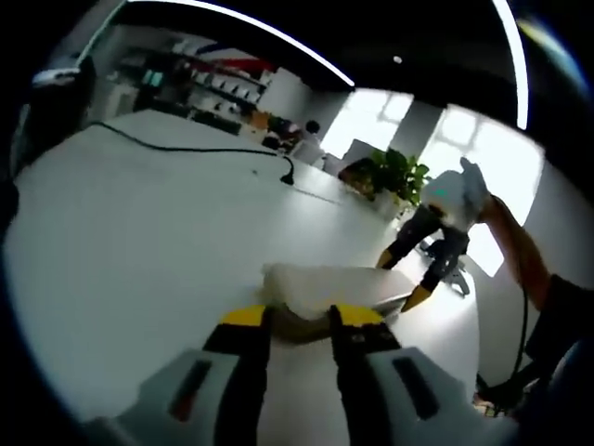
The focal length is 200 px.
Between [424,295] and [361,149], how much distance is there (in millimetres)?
2918

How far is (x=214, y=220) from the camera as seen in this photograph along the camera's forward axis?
19.8cm

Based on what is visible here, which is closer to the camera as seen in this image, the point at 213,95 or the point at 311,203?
the point at 311,203

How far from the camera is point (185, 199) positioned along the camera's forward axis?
20.0 centimetres

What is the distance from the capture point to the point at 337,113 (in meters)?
3.777

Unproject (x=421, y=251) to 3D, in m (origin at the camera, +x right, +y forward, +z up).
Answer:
(0.505, 0.703, -0.132)

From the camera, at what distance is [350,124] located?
346.8 centimetres

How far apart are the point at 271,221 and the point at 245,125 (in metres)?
2.620

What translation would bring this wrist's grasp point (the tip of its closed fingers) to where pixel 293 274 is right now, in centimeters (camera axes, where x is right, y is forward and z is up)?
(-0.4, 1.3, 1.1)

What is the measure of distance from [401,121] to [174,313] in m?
3.408

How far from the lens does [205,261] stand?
143mm

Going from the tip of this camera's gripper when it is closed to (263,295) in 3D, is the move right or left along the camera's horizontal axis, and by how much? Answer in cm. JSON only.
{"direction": "left", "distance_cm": 2.9}

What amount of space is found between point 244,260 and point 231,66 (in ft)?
16.105

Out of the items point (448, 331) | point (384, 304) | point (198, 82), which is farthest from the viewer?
point (198, 82)

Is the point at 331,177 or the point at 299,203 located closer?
the point at 299,203

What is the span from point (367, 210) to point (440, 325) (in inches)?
24.83

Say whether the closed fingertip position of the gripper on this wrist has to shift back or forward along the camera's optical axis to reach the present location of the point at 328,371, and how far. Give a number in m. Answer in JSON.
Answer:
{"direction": "back", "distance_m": 0.019}

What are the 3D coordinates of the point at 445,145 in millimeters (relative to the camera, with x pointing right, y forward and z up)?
(1973, 1986, 1026)

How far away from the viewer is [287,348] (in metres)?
0.111

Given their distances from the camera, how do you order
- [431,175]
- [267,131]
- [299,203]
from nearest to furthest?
1. [299,203]
2. [431,175]
3. [267,131]

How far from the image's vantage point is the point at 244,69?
11.053ft

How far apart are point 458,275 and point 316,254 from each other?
629 mm

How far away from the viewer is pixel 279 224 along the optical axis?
27.1cm

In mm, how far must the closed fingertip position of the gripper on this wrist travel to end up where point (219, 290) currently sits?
58

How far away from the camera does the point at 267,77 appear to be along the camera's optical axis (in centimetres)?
373.5

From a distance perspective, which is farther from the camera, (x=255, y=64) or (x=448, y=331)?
(x=255, y=64)

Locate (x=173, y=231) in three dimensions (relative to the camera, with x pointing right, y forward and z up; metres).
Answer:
(-0.116, 0.147, -0.010)
